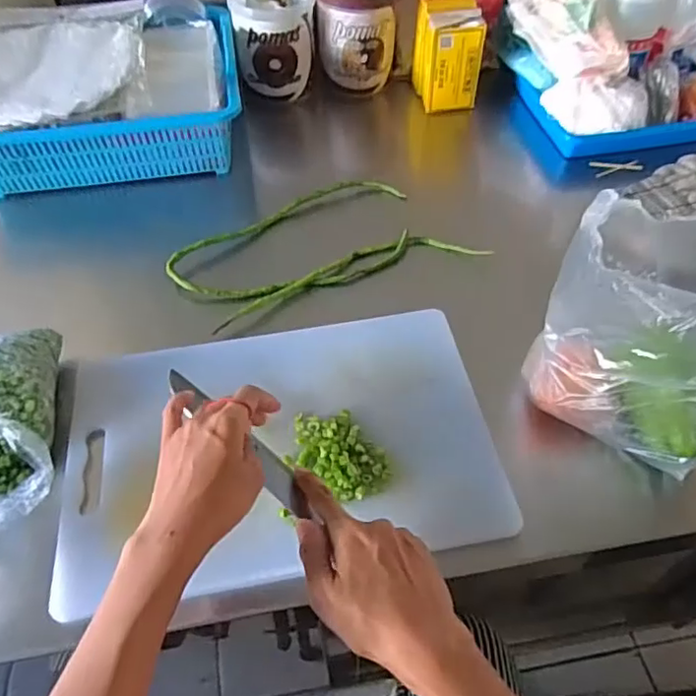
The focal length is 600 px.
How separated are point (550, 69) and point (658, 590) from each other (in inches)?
32.76

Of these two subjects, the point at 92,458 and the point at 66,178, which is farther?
the point at 66,178

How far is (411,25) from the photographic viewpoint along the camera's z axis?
83.9cm

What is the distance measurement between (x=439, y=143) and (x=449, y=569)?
645 mm

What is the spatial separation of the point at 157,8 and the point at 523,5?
48.4cm

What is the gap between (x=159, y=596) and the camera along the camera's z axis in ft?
1.107

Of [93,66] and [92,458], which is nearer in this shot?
[92,458]

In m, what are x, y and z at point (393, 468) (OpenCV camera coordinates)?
(0.036, 0.097, 0.489)

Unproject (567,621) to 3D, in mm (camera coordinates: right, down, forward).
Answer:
(396, 493, 1105)

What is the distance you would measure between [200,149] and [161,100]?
0.226 ft

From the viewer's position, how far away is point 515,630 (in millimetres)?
1133

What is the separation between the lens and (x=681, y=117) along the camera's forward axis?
767 millimetres

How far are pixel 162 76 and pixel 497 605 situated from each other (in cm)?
104.7

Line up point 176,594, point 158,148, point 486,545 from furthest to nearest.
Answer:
point 158,148 → point 486,545 → point 176,594

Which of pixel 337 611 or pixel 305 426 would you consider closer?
pixel 337 611

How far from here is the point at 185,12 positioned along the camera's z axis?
0.800 m

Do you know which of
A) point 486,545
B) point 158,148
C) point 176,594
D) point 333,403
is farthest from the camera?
point 158,148

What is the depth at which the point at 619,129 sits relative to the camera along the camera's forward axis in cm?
72.1

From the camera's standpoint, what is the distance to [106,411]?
537 mm

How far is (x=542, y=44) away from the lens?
73.9 centimetres

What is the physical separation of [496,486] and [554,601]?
773 mm

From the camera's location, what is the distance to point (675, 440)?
18.43 inches

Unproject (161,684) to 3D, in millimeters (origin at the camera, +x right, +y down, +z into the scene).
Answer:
(-339, 613, 1114)
